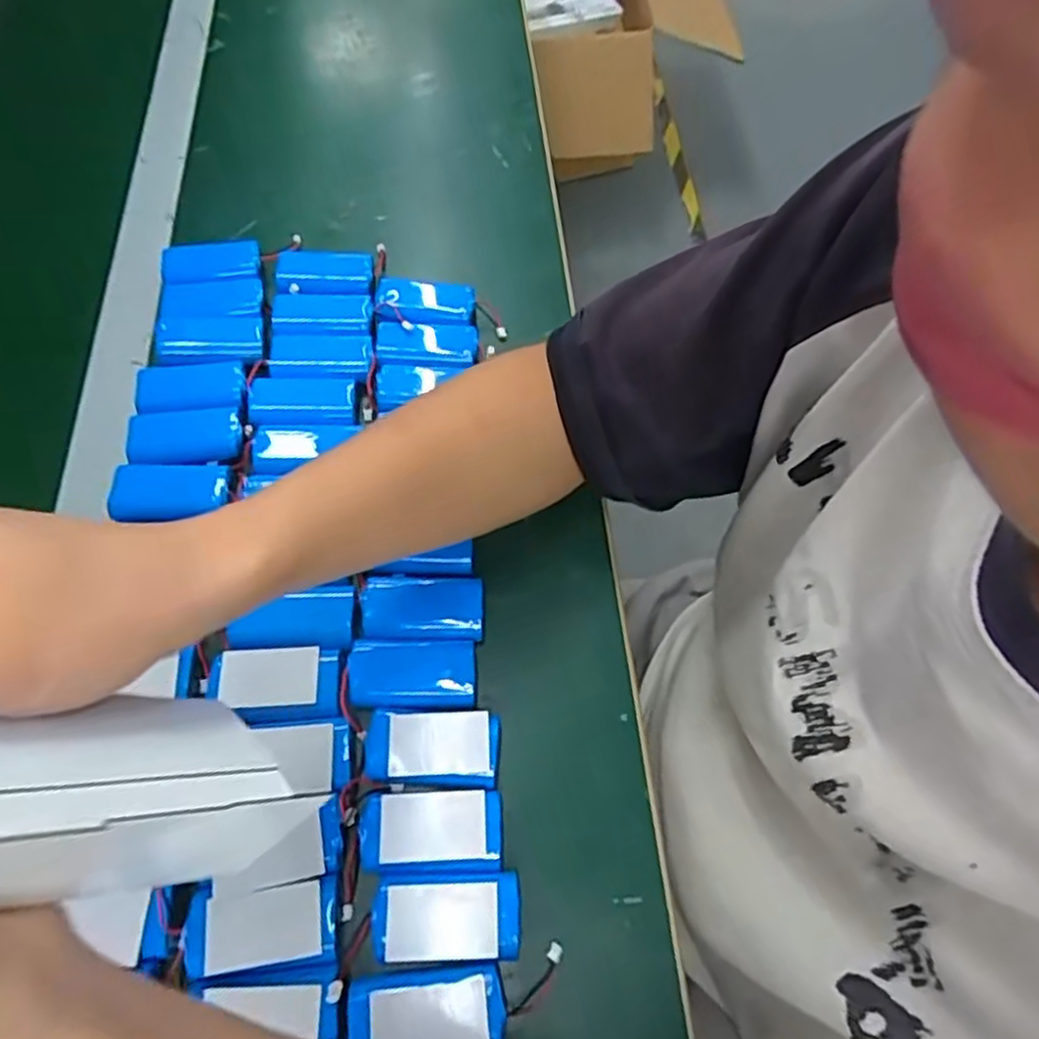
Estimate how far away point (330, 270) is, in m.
0.506
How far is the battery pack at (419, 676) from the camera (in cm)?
39.3
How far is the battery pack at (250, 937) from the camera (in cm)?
32.5
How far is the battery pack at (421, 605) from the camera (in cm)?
41.1
